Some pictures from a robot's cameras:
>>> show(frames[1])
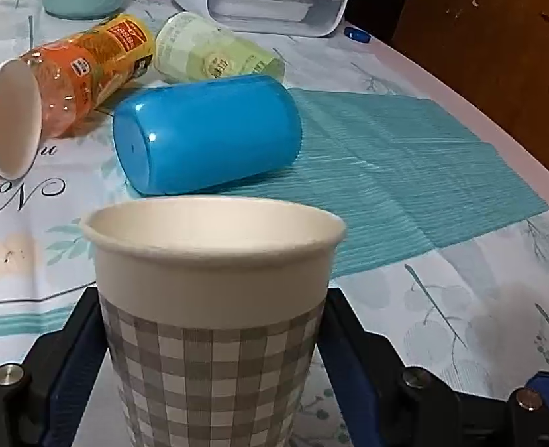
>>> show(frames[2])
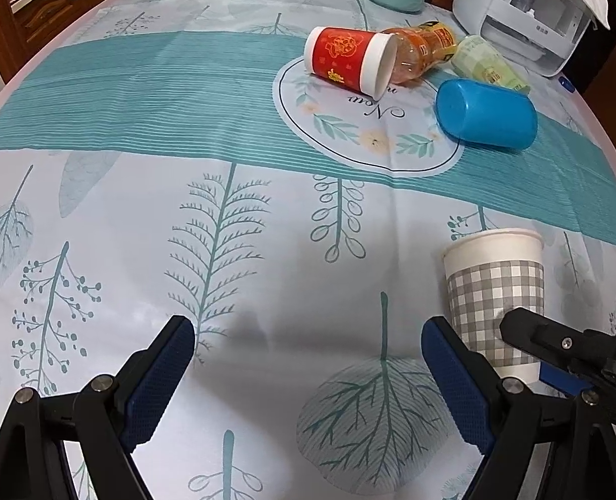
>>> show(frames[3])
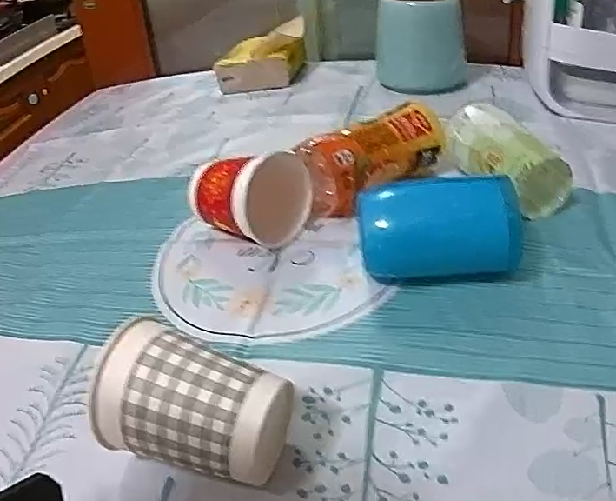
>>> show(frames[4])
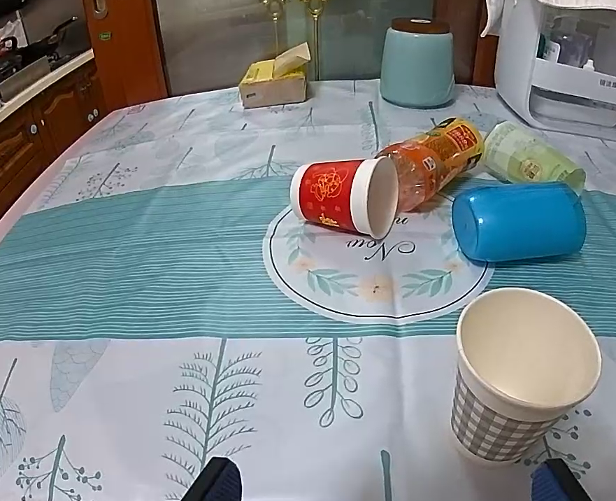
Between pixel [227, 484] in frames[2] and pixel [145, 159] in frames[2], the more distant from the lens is pixel [145, 159] in frames[2].
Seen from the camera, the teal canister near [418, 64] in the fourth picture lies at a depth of 575 millimeters.
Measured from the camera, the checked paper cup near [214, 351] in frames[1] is 83 millimeters away.
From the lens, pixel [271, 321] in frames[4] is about 309 millimeters away.
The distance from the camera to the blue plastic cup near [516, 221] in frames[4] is 306 millimeters.
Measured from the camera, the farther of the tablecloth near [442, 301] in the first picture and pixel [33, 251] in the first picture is the tablecloth near [442, 301] in the first picture.
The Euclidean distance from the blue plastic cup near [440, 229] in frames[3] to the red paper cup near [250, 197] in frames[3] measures 131 millimeters.
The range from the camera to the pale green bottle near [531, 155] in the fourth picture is 385 millimeters.
